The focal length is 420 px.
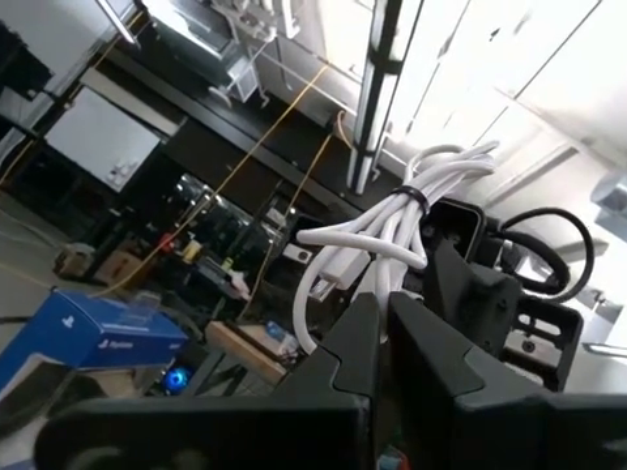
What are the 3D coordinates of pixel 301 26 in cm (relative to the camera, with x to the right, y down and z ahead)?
(-10.7, -190.8, 389.2)

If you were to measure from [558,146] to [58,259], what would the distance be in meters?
4.63

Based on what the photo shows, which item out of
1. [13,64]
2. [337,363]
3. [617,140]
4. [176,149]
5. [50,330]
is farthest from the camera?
[176,149]

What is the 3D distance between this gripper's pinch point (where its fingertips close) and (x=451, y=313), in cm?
8.2

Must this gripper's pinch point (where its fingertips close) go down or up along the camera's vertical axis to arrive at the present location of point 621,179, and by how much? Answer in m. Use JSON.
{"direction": "up", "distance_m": 0.397}

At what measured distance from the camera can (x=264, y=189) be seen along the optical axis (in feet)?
15.25

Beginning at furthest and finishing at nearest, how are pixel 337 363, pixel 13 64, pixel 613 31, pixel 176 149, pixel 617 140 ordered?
pixel 176 149
pixel 13 64
pixel 617 140
pixel 613 31
pixel 337 363

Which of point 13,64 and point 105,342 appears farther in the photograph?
point 13,64

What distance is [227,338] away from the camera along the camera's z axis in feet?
6.01

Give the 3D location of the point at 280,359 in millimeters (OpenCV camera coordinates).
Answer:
(-153, 587, 1999)

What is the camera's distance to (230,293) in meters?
3.87

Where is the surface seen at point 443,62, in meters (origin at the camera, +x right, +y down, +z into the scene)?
(1.005, -1.334, 3.196)

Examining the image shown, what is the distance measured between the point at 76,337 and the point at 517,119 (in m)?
3.54

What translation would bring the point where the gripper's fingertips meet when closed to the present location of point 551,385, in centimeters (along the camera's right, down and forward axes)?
(10.1, 5.5, 9.3)

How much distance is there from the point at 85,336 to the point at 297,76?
178.62 inches

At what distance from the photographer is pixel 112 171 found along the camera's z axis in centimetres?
447.3

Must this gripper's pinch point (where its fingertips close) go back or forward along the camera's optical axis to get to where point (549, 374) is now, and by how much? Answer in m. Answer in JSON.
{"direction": "forward", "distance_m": 0.094}

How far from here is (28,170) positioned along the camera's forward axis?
4.95 meters

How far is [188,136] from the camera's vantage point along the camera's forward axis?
471.5 cm

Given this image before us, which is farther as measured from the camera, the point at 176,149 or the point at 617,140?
the point at 176,149

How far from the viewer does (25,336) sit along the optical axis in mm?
386

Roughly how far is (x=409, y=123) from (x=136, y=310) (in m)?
3.90

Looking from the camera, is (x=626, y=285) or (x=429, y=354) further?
(x=626, y=285)

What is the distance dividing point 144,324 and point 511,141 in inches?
144.74

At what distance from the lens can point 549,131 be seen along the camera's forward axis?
3076 mm

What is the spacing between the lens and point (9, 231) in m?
4.34

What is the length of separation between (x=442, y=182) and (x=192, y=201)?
4518 millimetres
